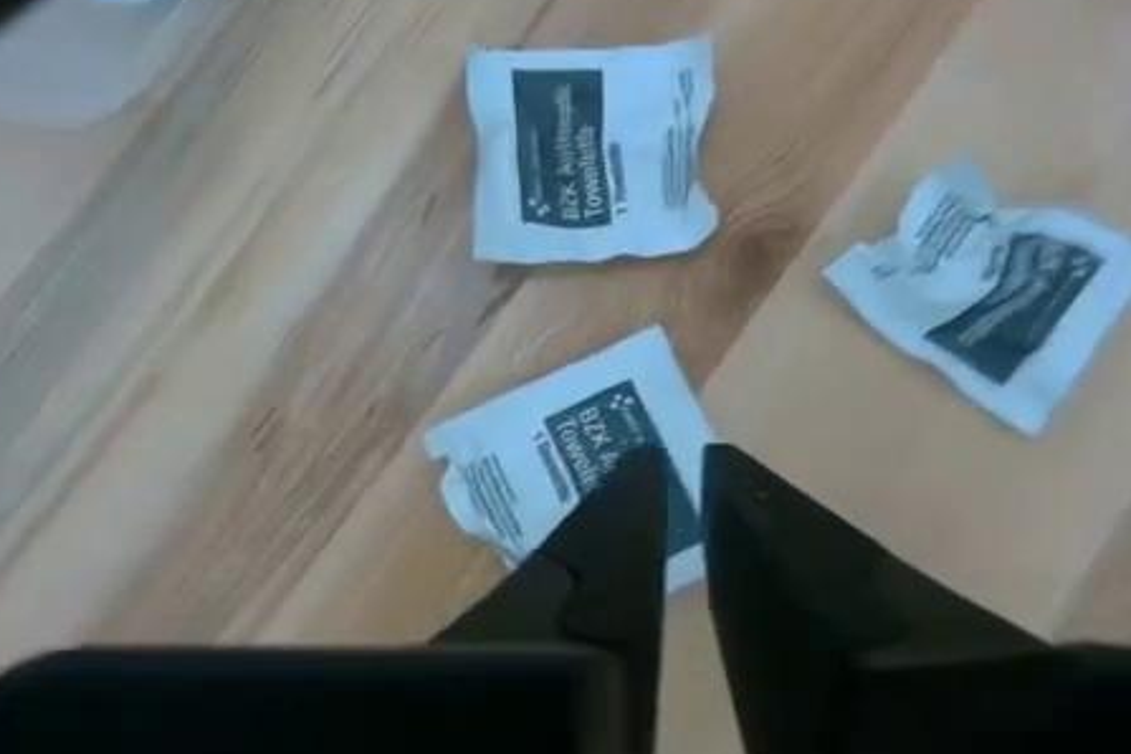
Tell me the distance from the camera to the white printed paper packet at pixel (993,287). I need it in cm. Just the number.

17.0

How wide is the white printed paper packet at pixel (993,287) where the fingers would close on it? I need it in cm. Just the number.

5.0

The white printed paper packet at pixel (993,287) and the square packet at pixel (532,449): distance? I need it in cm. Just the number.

10.1

